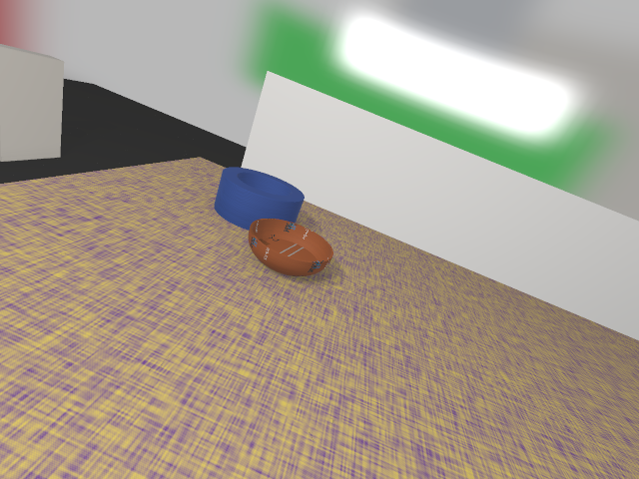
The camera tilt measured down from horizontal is 21°.
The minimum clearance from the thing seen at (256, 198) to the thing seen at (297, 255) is 1.2 centimeters.
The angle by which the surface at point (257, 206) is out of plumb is 0°.
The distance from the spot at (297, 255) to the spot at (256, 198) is 8.5 centimeters.
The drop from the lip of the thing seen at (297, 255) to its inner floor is 2.1 centimeters.
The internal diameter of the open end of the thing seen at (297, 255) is 9.0 centimeters.
